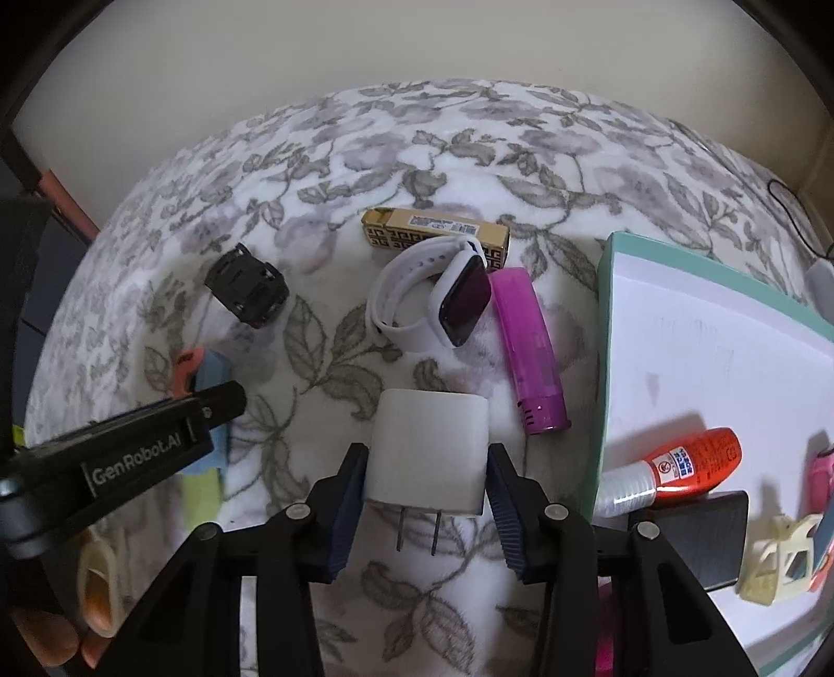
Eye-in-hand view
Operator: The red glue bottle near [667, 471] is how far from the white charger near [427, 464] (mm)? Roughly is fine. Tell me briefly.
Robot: Close to 93 millimeters.
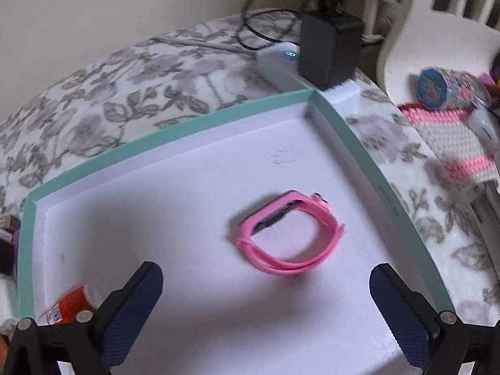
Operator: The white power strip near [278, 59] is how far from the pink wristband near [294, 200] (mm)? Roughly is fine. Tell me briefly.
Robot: Close to 162 millimeters.
